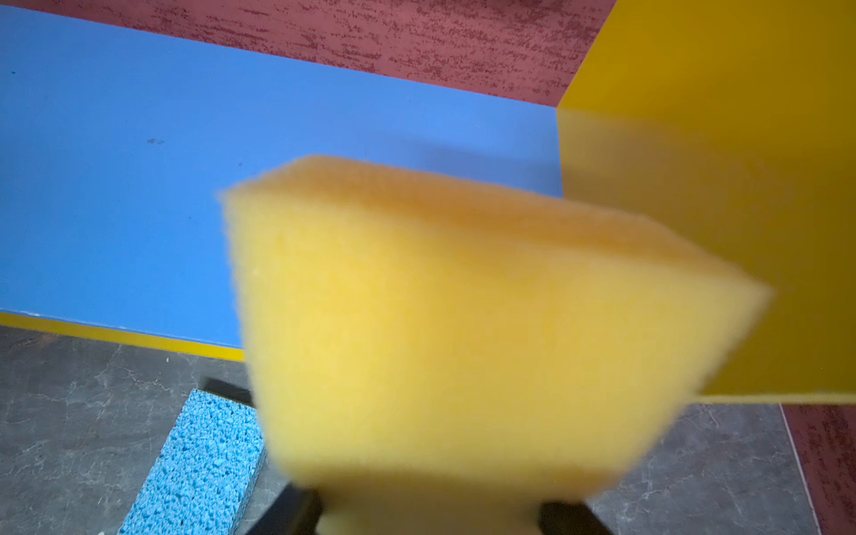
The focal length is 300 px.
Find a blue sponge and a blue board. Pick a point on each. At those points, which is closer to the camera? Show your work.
Blue sponge: at (197, 487), depth ≈ 23.0 cm
Blue board: at (141, 119), depth ≈ 19.6 cm
Compare the depths: 19.6 < 23.0
Closer: blue board
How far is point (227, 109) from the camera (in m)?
0.21
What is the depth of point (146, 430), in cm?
25.2
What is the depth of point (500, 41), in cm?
35.7
